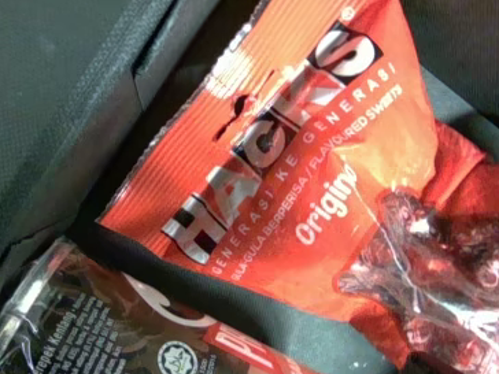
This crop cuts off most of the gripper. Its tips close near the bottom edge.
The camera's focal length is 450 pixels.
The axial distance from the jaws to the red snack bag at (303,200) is 1.8 in.
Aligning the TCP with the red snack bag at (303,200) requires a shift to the right.
